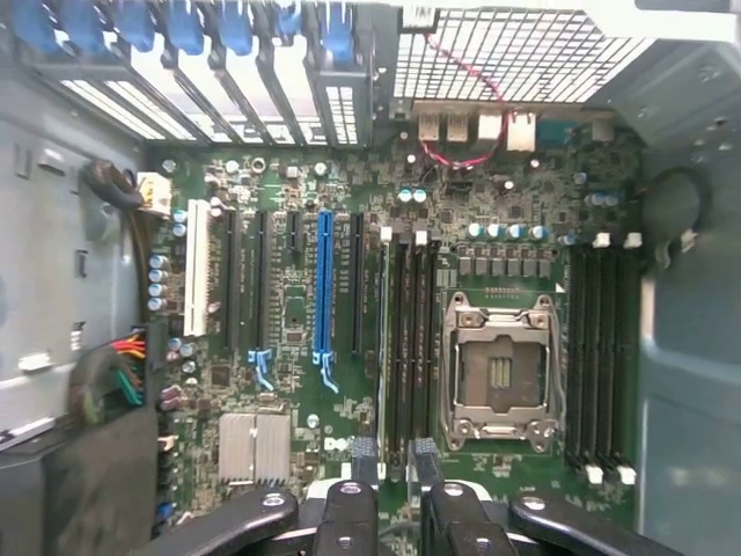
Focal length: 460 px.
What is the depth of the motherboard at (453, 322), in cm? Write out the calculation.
Actual size ≈ 30.9 cm
Edge pixels: (166, 320), (634, 324)
Size in the image = √((634 - 166)² + (324 - 320)²) = 468 px
Depth = focal length × actual size / size in the image = 460 × 30.9 / 468 = 30.4 cm
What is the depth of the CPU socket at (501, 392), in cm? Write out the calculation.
Actual size ≈ 8.4 cm
Edge pixels: (500, 438), (504, 308)
Size in the image = √((504 - 500)² + (438 - 308)²) = 130 px
Depth = focal length × actual size / size in the image = 460 × 8.4 / 130 = 29.7 cm
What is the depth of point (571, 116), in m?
0.280
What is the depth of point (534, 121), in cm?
27.3
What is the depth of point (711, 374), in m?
0.239
